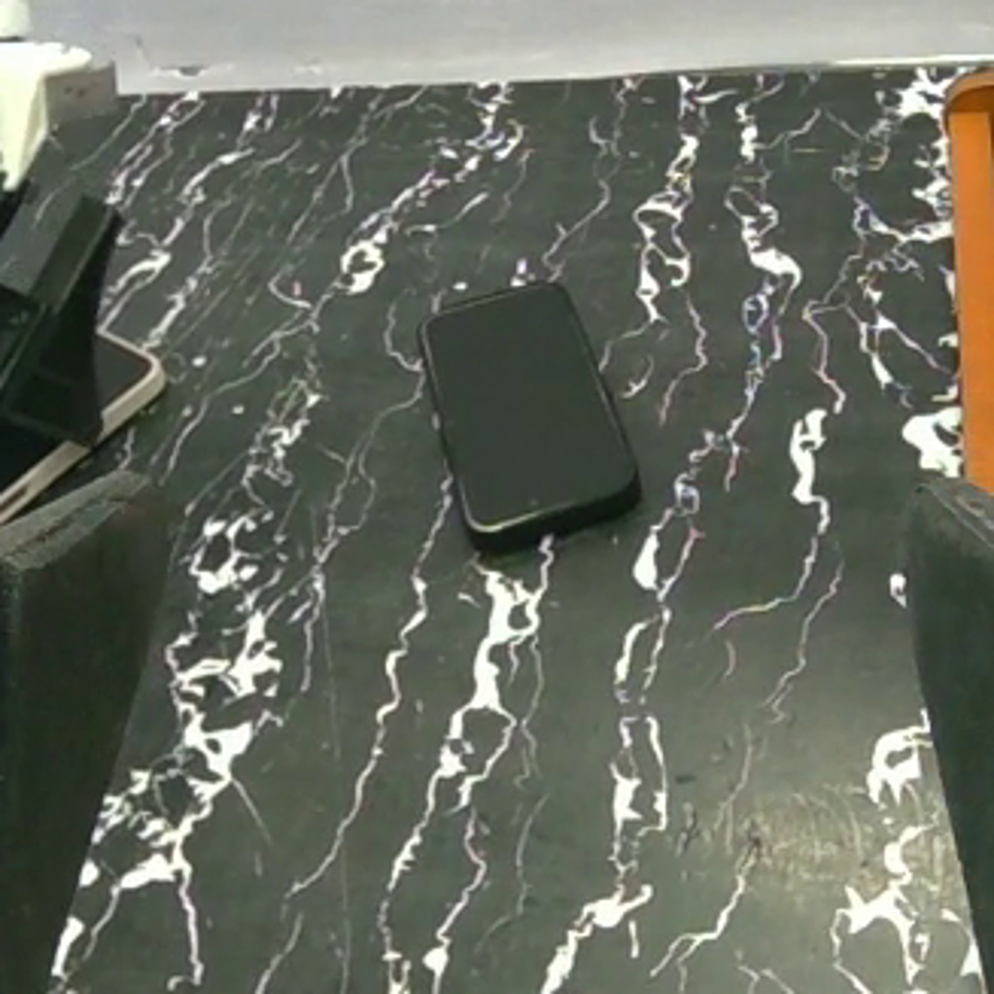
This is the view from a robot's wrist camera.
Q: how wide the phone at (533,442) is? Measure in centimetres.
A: 7.6
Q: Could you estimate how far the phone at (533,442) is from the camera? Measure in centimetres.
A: 56.5
